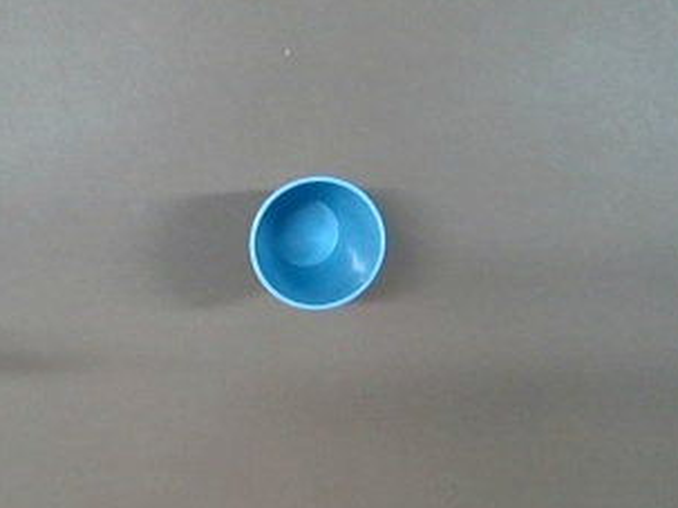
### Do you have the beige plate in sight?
no

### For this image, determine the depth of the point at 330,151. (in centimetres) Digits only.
61.4

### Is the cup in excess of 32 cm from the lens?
yes

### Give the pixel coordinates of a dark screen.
not in this picture

